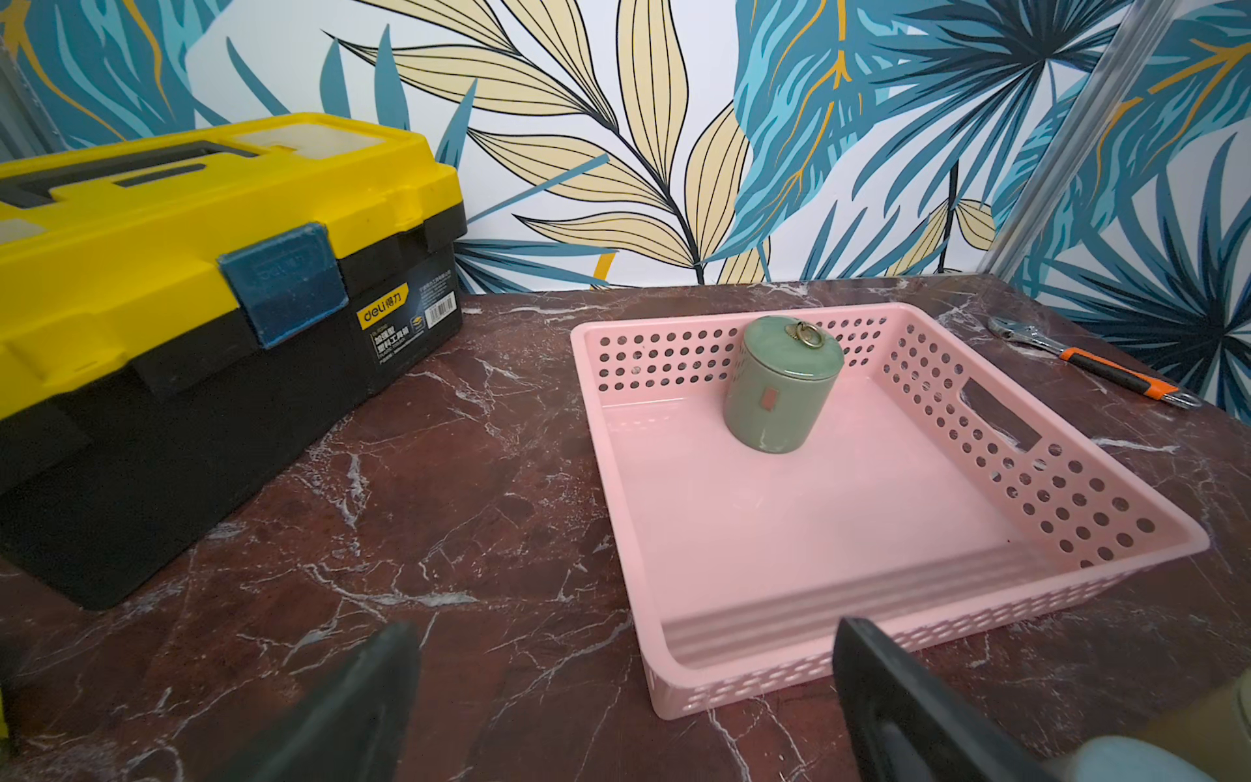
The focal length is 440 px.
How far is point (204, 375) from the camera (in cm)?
25.1
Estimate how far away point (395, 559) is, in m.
0.292
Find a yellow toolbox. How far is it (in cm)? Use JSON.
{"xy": [228, 278], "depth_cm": 24.8}
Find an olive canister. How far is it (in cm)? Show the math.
Pixel: (788, 365)
Edges: (746, 444), (806, 321)
Span in the image = sqrt((806 - 746)**2 + (444 - 321)**2) = 137 px
Real span ~ 10.8 cm
Depth = focal length * real span / span in the image = 440 * 10.8 / 137 = 34.7 cm
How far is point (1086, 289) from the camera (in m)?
0.649
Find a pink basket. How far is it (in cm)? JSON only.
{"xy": [945, 528], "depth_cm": 34.1}
